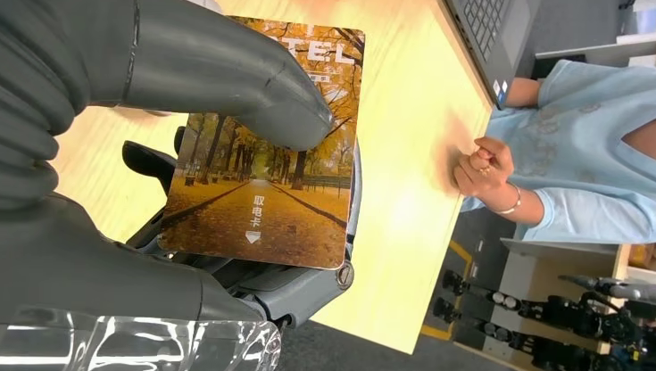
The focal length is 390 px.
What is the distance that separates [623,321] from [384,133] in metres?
1.832

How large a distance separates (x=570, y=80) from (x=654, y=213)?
0.353m

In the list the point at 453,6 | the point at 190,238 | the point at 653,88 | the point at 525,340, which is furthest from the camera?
the point at 525,340

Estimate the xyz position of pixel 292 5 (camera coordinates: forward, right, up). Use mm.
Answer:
(323, -30, 151)

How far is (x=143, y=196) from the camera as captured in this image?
248 mm

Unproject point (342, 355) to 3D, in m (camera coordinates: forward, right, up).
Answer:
(1.715, 0.064, -0.766)

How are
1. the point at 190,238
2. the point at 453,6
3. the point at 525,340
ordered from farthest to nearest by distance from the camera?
the point at 525,340, the point at 453,6, the point at 190,238

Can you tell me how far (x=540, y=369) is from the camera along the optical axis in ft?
6.028

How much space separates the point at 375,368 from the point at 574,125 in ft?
5.000

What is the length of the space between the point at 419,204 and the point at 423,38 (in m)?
0.207

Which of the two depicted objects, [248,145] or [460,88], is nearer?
[248,145]

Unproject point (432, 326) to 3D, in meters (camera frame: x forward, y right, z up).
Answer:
(2.267, 0.617, -0.838)

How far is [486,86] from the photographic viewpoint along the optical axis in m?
0.609

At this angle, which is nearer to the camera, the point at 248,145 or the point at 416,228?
the point at 248,145

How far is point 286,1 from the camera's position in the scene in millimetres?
318

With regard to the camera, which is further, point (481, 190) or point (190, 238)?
point (481, 190)

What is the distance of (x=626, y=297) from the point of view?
5.591 feet

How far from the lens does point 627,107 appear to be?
0.804 meters

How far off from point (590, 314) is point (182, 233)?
2.132 m

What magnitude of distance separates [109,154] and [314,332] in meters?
1.479

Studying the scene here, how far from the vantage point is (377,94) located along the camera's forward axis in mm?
421

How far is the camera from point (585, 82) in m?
0.890

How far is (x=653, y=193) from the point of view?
0.741m
